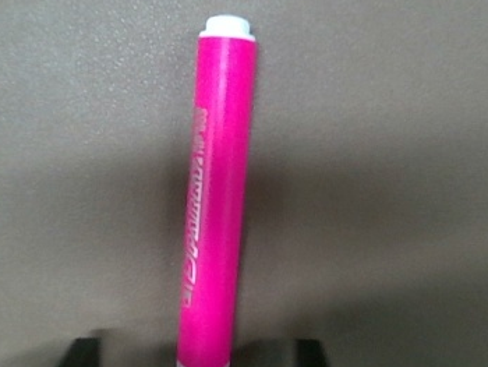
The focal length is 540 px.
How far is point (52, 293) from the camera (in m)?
0.153
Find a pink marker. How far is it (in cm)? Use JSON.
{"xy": [227, 45], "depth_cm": 13.0}
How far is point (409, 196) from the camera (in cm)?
15.1
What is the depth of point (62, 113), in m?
0.147
